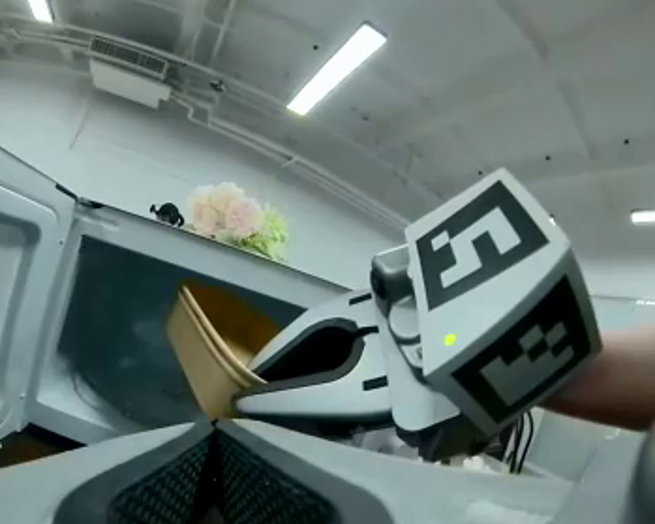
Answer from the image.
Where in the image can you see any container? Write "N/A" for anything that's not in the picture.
(x=216, y=348)
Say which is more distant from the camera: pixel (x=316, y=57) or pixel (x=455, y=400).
pixel (x=316, y=57)
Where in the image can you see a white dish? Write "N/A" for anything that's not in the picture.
N/A
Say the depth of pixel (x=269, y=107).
~3.26 m
